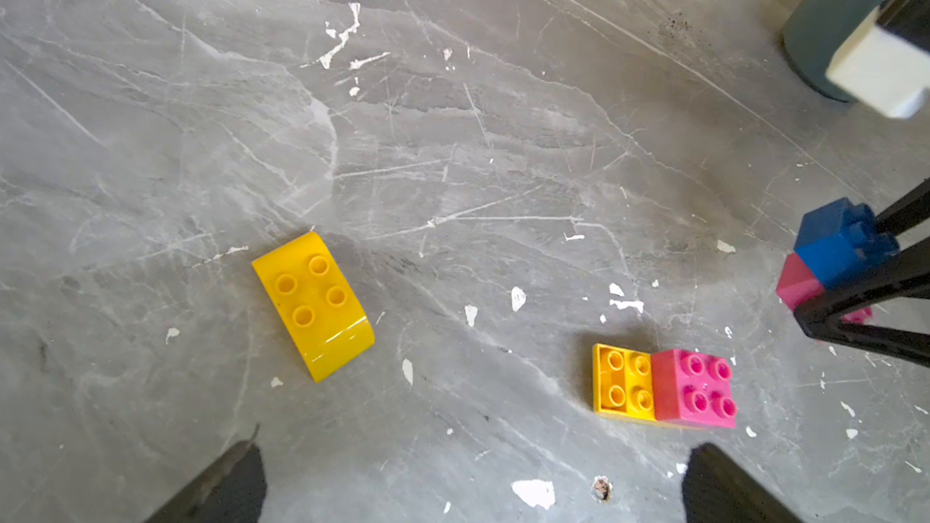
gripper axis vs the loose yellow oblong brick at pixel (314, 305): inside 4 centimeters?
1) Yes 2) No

2

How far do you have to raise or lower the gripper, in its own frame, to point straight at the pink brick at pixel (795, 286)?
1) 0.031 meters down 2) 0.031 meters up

1

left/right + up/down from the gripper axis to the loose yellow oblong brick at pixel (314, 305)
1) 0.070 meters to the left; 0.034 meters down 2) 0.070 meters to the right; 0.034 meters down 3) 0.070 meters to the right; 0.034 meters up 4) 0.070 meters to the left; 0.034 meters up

1

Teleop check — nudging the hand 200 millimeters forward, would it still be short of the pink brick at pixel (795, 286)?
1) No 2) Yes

1

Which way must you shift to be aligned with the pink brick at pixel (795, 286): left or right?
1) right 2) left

1

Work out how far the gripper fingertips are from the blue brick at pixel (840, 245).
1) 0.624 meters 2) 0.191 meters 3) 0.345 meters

2

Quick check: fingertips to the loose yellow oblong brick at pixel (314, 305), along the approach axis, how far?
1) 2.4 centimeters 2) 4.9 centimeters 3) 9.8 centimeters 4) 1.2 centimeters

3

